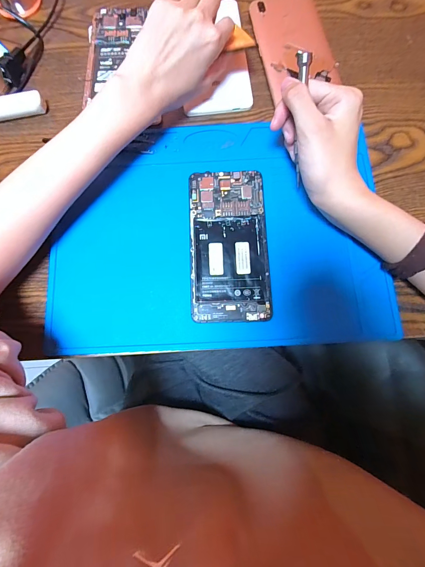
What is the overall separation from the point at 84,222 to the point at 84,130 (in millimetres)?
87

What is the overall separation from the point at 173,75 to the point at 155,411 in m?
0.399

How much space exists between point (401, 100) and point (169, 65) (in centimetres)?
25.4

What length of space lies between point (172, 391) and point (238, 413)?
0.118 metres

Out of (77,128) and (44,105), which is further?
(44,105)

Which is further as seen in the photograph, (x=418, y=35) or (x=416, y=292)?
(x=418, y=35)

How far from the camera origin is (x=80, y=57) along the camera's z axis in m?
0.320

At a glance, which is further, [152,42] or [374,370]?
[374,370]

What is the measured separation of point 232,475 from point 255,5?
54.2 cm

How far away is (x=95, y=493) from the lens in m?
0.211

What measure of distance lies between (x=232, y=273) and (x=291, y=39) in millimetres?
271

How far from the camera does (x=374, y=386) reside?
496mm

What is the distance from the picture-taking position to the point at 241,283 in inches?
10.82

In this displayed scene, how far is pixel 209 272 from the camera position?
275 millimetres

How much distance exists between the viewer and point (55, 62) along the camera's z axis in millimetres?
319

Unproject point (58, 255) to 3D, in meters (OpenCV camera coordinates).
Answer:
(-0.151, -0.029, 0.278)

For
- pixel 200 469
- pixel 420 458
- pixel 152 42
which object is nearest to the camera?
pixel 152 42

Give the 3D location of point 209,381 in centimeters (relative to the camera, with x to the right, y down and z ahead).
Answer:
(-0.6, 14.5, 44.9)

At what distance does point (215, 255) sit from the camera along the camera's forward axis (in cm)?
27.8

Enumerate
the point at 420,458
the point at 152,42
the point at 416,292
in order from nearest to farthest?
the point at 152,42, the point at 416,292, the point at 420,458

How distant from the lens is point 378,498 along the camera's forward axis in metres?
0.280

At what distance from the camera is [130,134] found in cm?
25.1

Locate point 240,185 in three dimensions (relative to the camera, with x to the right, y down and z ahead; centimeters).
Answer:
(2.7, -9.9, 28.5)
